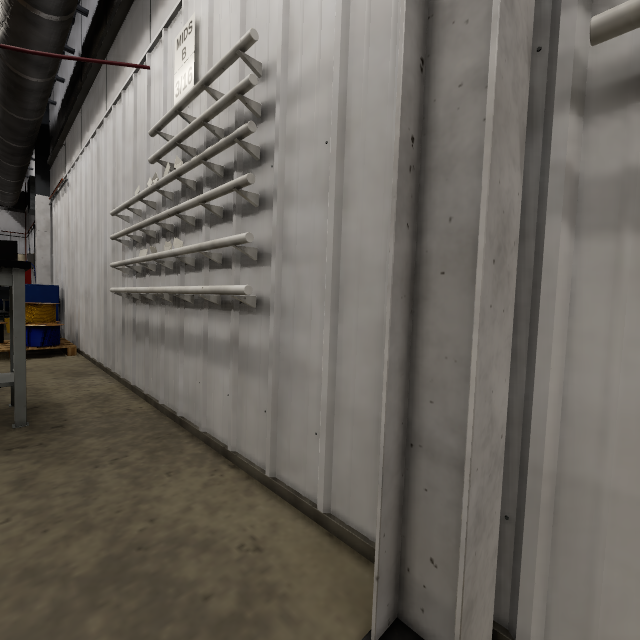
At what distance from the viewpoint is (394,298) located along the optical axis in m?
0.694

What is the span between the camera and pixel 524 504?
69.9cm

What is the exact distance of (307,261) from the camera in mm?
1190

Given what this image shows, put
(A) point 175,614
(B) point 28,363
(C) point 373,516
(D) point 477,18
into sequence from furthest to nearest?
(B) point 28,363
(C) point 373,516
(A) point 175,614
(D) point 477,18

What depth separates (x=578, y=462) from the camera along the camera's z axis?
2.121 feet

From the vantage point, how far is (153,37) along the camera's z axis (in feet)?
7.431

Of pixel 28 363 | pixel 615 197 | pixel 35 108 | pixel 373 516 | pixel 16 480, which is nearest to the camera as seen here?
pixel 615 197

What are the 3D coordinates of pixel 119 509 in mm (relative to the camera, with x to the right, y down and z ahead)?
(-715, 676, 1183)

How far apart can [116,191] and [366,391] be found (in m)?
3.075

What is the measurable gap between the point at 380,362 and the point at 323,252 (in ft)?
1.390

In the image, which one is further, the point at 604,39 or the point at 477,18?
the point at 477,18

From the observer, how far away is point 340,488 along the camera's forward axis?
1.091 meters

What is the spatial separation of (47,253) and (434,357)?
24.353 ft

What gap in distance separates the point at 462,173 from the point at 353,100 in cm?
56.2

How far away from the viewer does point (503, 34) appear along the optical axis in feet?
1.815

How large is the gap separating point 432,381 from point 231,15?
186.5cm

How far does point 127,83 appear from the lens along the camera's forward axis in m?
2.633

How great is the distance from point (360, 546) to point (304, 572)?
18.4 cm

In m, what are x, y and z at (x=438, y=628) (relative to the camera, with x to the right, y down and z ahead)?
(0.256, 0.667, 0.717)

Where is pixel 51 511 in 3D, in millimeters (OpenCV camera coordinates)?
(-938, 669, 1159)

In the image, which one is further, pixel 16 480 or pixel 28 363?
pixel 28 363

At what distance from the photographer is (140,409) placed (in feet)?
7.311

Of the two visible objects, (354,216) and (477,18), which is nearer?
(477,18)
